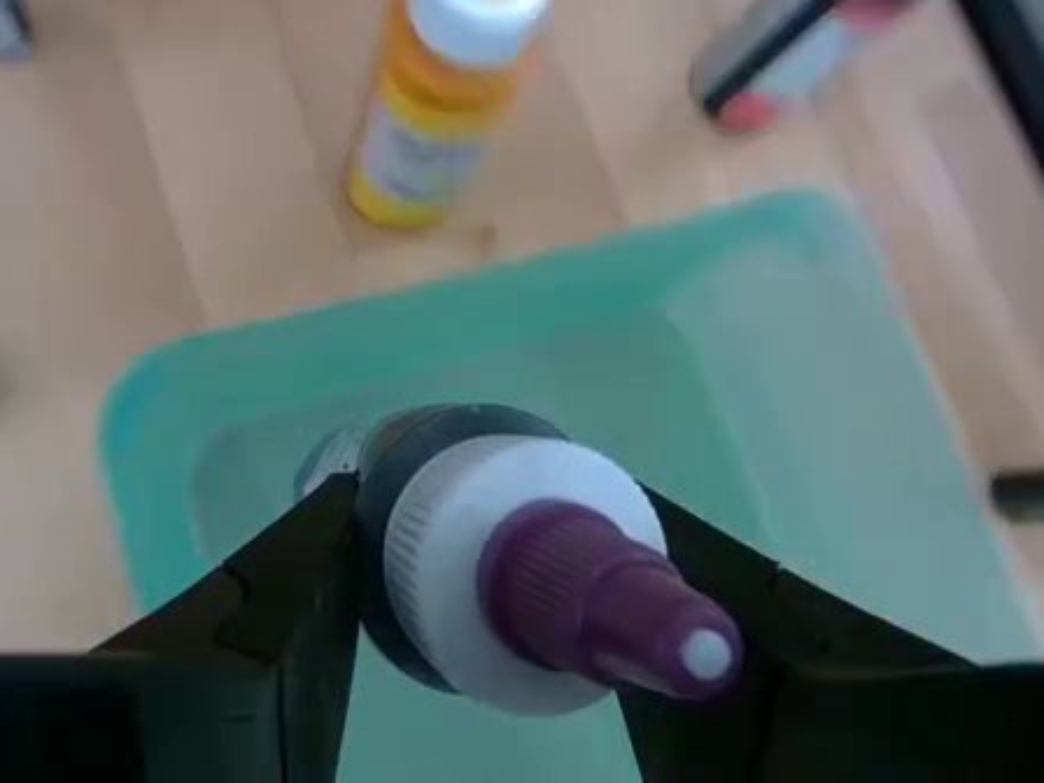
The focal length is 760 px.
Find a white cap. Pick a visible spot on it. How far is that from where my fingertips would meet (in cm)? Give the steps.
Where the fingertips would meet: at (482, 503), depth: about 11.0 cm
White cap: at (476, 24), depth: about 15.6 cm
Forward = object depth - fingertip depth = 15.6 - 11.0 = 4.6 cm
Right of the fingertips: about 0.3 cm
Down from the fingertips: about -9.1 cm
Straight-line distance = sqrt(forward^2 + right^2 + down^2) = sqrt(4.6^2 + 0.3^2 + (-9.1)^2) = 10.2 cm
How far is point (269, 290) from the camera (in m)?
0.23
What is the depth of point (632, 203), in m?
0.27
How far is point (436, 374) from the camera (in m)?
0.23
